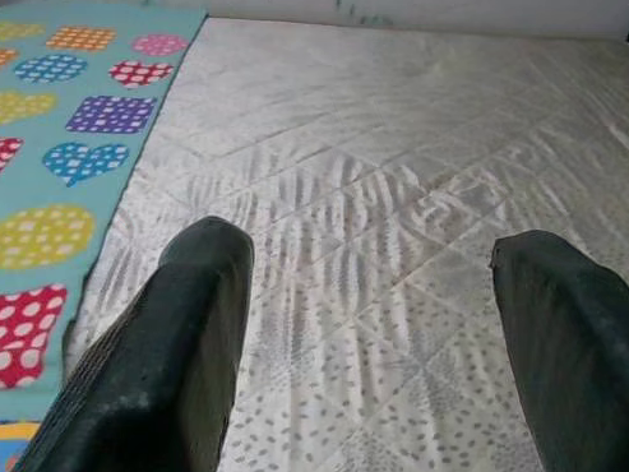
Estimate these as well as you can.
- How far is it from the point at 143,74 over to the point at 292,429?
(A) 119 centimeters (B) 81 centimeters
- B
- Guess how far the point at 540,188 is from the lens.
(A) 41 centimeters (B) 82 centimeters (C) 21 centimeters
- B
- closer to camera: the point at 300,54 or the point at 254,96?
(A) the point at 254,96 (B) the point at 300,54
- A
